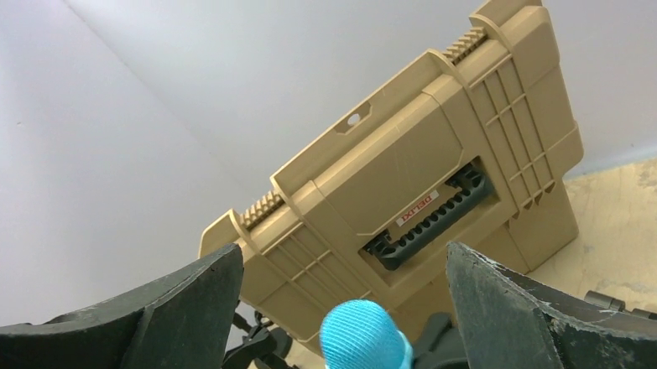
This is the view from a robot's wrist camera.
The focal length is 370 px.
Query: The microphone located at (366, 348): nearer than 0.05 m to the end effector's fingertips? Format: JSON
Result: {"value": false}
